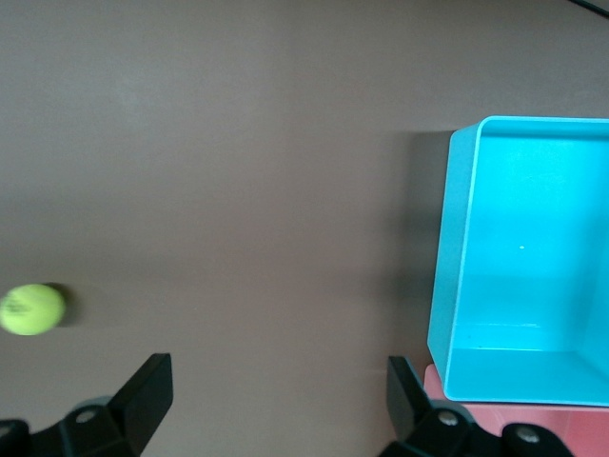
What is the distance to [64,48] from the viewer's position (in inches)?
17.12

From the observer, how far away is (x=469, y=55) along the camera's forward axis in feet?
1.414

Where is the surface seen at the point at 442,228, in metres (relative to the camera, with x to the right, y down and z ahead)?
(0.174, -0.002, 0.474)

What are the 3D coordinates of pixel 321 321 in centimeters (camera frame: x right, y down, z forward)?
(2.0, 12.7, 51.3)

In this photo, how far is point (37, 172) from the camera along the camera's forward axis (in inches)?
18.51

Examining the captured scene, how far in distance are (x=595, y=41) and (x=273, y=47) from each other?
1.230ft

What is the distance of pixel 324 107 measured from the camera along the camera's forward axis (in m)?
0.447

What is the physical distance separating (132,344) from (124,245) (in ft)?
0.486

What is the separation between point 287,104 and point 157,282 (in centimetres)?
29.4

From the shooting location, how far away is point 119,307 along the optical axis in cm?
51.3

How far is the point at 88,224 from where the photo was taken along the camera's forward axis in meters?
0.485

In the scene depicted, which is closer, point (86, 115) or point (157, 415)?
point (157, 415)

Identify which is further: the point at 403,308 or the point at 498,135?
the point at 403,308

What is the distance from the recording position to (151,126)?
0.455m

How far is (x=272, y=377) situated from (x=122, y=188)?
333 mm

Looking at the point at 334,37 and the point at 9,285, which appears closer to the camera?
the point at 334,37

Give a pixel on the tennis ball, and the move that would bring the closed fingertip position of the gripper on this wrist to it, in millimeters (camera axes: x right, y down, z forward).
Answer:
(31, 309), offset (-342, 43, 304)

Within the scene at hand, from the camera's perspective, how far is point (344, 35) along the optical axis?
0.428 metres
